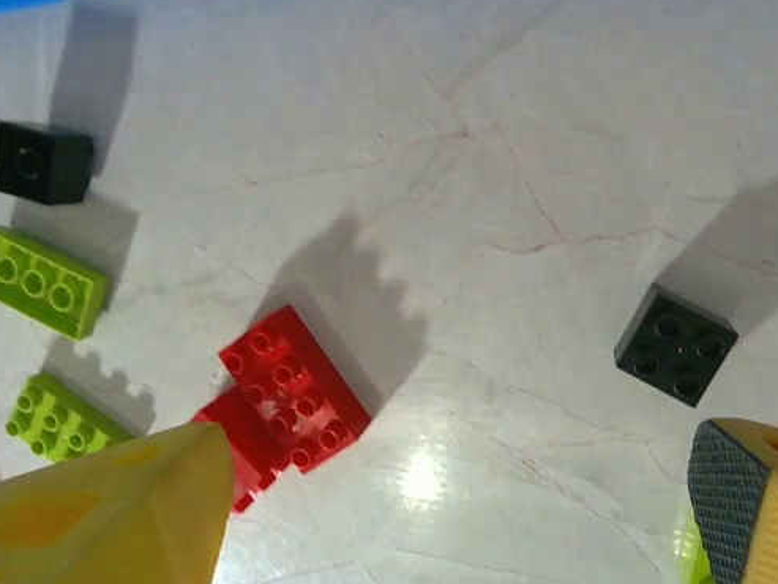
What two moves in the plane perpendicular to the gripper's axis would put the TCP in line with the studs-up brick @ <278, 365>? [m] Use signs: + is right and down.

[-0.073, 0.092]

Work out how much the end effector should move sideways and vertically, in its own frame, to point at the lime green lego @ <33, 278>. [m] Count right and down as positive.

[-0.199, 0.079]

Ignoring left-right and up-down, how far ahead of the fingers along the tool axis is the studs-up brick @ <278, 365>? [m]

0.133

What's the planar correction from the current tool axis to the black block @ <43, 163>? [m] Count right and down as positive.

[-0.179, 0.022]

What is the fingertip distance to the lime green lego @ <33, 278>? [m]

0.279

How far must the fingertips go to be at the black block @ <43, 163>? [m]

0.255

